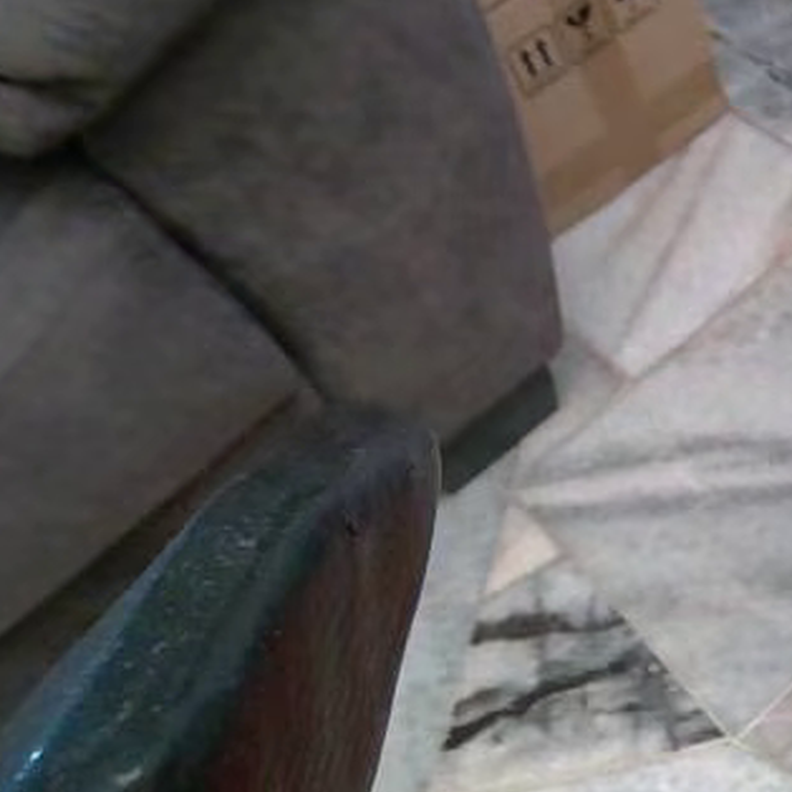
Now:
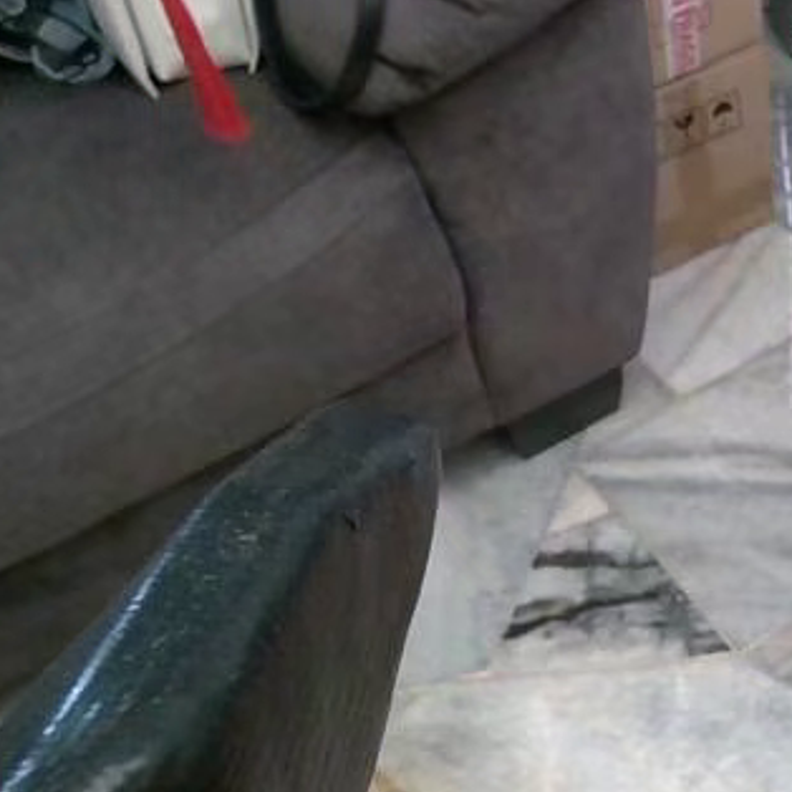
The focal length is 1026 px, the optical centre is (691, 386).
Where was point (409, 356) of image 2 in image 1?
[227, 445]
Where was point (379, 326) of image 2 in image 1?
[158, 428]
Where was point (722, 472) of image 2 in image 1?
[693, 480]
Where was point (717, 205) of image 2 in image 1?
[648, 111]
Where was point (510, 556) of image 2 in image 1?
[444, 632]
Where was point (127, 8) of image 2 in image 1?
out of view
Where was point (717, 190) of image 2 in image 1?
[644, 93]
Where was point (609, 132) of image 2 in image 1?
[426, 87]
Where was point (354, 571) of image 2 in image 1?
on the gripper
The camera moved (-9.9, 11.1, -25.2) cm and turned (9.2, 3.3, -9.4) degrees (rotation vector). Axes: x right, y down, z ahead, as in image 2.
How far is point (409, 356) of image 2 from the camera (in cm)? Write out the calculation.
Match in image 1: (227, 445)
Lens distortion: small
With the camera's turn undone = (227, 445) rotated by (-9.2, -3.3, 9.4) degrees = (128, 531)
Shift in x = 128 - 409 = -281 px
Pixels from centre = 128 - 691 = -563 px
Depth = (focal length * move right - pixels from centre * move ahead) / shift = (1026 * (-9.9) - (-563) * (-25.2)) / (-281) = (-10157.4 - 14187.6) / (-281) = -24345 / (-281) = 86.6 cm
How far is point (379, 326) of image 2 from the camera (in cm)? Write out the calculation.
Match in image 1: (158, 428)
Lens distortion: small
With the camera's turn undone = (158, 428) rotated by (-9.2, -3.3, 9.4) degrees = (60, 501)
Shift in x = 60 - 379 = -319 px
Pixels from centre = 60 - 691 = -631 px
Depth = (focal length * move right - pixels from centre * move ahead) / shift = (1026 * (-9.9) - (-631) * (-25.2)) / (-319) = (-10157.4 - 15901.2) / (-319) = -26058.6 / (-319) = 81.7 cm
